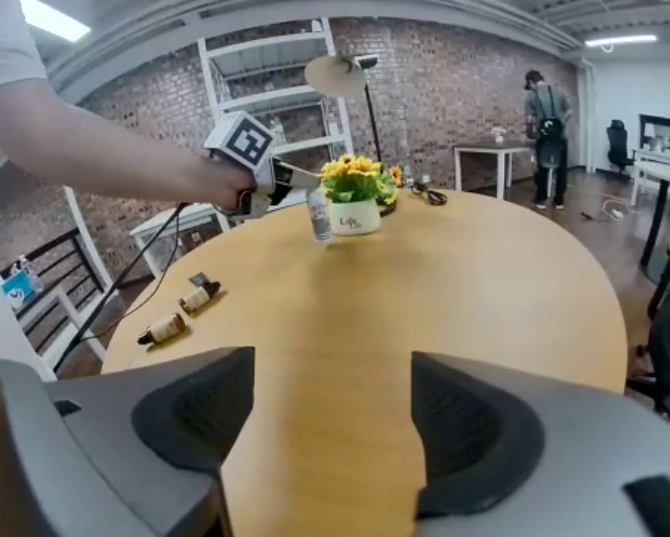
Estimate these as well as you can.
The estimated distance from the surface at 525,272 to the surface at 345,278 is 286mm.
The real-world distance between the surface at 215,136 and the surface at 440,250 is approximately 417mm.
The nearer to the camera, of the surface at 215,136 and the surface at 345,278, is the surface at 215,136.
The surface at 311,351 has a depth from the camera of 259mm.
